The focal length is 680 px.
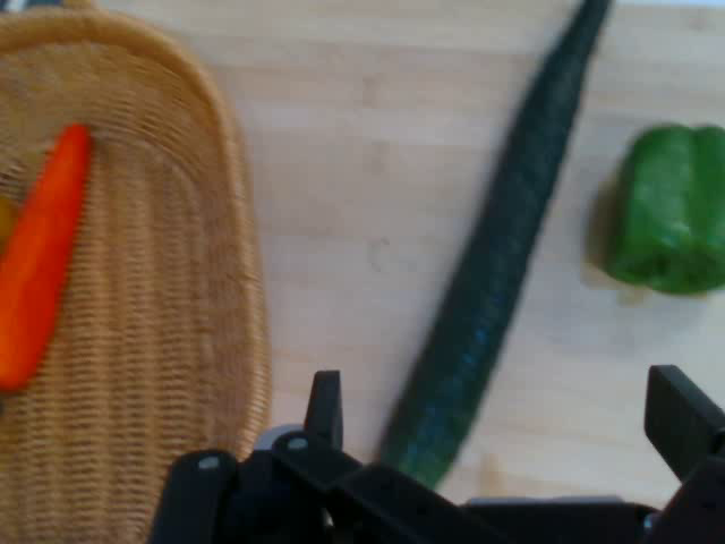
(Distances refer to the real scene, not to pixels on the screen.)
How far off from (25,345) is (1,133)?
15.6cm

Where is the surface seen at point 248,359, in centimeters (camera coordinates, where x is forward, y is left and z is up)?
(36.8, 6.2, -4.8)

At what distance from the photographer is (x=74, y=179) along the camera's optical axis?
1.394ft

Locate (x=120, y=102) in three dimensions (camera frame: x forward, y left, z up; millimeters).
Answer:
(446, 156, 109)

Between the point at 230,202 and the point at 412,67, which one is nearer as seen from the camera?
the point at 230,202

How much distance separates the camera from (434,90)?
0.453 meters

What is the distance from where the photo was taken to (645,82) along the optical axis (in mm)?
421

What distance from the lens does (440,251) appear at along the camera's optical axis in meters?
0.406

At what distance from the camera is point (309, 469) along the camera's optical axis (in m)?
0.122

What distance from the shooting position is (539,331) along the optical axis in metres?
0.378

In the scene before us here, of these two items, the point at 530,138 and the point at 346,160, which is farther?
the point at 346,160

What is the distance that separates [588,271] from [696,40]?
0.544 ft

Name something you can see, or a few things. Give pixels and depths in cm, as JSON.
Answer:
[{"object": "green pepper", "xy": [667, 211], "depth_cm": 32.7}, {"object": "carrot", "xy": [39, 260], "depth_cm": 40.0}, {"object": "wicker basket", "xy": [171, 341], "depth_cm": 40.4}]

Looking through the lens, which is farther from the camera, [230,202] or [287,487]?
[230,202]

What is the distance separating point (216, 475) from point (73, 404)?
1.039 ft

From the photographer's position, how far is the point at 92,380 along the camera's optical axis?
15.82 inches

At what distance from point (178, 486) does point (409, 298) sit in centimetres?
28.9

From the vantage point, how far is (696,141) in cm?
33.3
